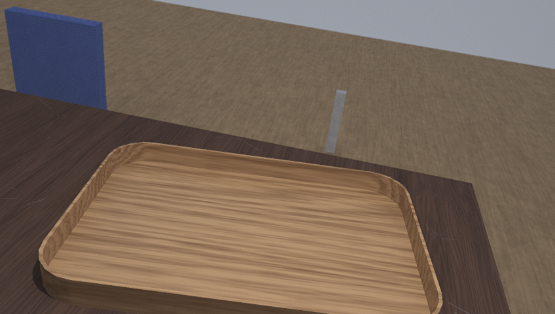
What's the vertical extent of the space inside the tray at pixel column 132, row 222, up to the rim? Around 1.1 in
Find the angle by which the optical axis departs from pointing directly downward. Around 61°
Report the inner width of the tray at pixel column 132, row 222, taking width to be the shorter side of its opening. Around 10.5 in
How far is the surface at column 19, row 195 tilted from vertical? Around 90°
